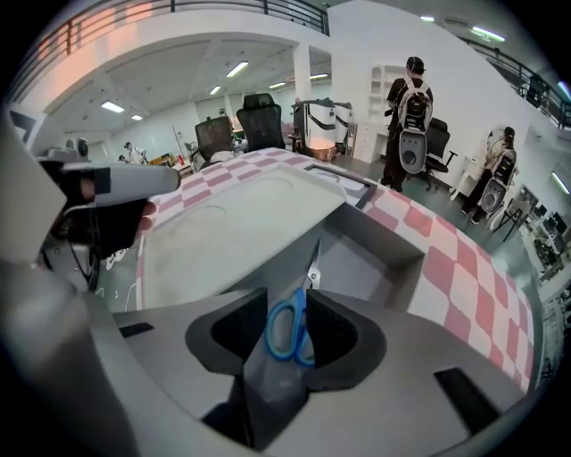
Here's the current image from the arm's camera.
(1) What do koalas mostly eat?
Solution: Koalas mostly eat eucalyptus leaves.
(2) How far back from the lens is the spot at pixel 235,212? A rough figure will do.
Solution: roughly 17 centimetres
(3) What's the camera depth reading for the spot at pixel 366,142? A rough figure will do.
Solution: roughly 202 centimetres
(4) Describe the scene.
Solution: A gripper holds a pair of blue-handled scissors over an open grey box on a table with a pink and white checked covering. Behind the table is a bright, white-walled room with office chairs and ceiling lights. Two people dressed in dark clothes and wearing large packs stand on the right.
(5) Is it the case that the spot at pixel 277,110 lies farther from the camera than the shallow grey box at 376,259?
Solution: yes
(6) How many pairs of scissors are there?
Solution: There is one pair of scissors.
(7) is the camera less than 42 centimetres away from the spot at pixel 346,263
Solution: yes
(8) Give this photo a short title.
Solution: Gripper Holding Scissors Over a Box
